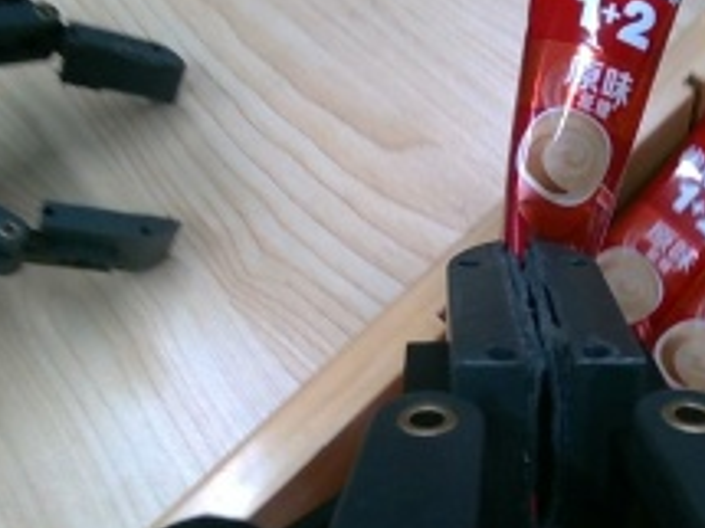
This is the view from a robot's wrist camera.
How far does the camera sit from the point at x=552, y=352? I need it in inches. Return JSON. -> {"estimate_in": 3.1}
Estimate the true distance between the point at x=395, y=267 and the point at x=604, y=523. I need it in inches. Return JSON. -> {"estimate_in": 6.0}
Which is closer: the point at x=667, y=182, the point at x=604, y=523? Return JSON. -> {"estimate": "point at x=604, y=523"}
